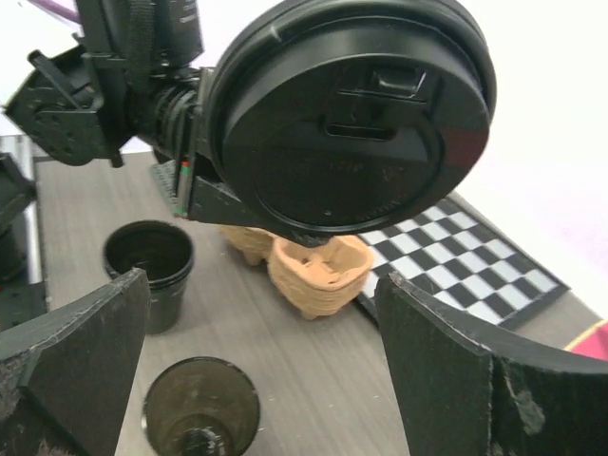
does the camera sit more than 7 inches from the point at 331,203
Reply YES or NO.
NO

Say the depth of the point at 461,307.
Approx. 55.1 centimeters

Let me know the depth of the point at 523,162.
Approx. 71.8 centimeters

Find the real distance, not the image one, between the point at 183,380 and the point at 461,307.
Approx. 37.4 centimeters

